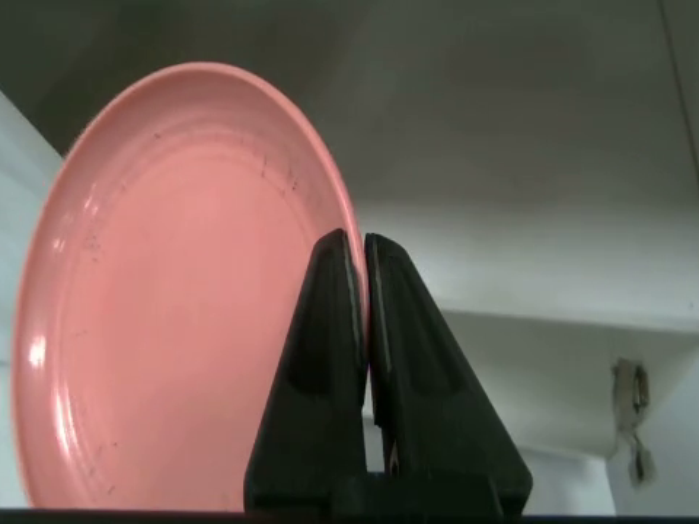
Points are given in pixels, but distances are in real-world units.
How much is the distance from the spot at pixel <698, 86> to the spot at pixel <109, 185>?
~14.9 inches

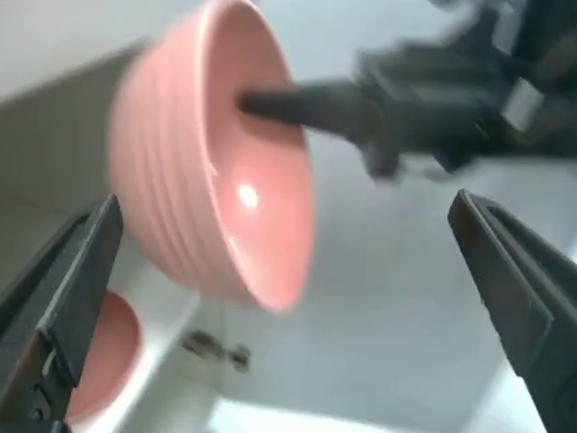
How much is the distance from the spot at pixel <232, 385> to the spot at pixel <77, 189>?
~15.3 inches

